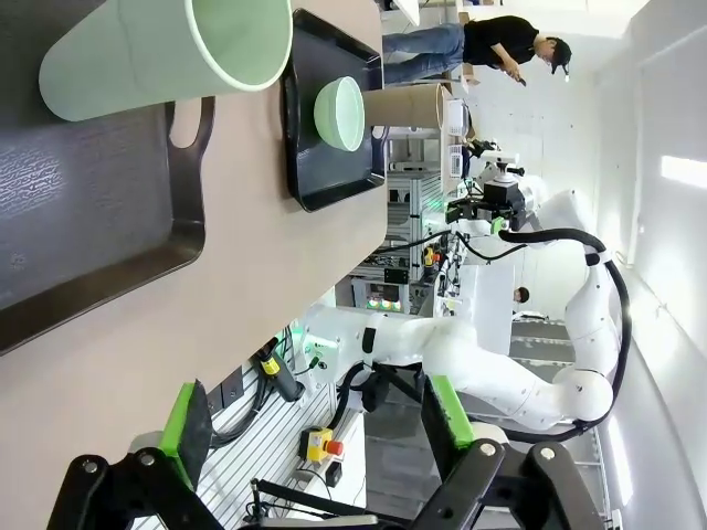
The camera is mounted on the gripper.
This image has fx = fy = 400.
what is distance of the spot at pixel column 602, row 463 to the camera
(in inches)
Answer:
115.4in
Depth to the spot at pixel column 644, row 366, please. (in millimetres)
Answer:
2609mm
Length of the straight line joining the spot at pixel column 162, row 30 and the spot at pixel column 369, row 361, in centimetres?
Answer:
84.2cm
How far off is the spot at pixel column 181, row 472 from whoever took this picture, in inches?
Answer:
3.8in
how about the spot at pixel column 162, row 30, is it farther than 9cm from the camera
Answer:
yes
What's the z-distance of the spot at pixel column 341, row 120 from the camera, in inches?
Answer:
21.2in
